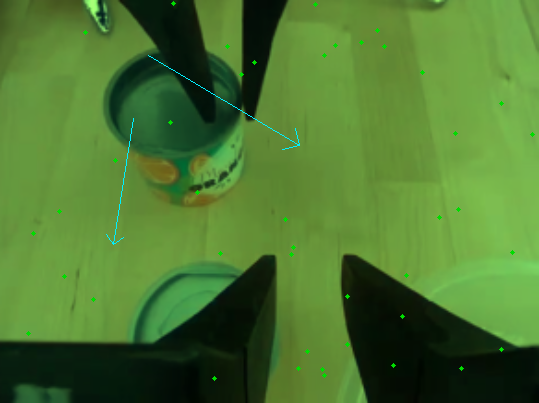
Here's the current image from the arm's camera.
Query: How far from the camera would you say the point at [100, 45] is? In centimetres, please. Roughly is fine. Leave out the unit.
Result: 25
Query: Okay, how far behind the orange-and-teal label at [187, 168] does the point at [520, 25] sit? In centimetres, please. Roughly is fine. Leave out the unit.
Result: 11
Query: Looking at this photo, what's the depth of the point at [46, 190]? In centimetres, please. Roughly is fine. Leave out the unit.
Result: 21
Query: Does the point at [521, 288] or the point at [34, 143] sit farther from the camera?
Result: point at [34, 143]
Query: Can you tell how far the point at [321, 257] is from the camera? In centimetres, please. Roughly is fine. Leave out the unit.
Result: 20
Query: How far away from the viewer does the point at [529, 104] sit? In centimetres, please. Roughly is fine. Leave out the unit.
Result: 25
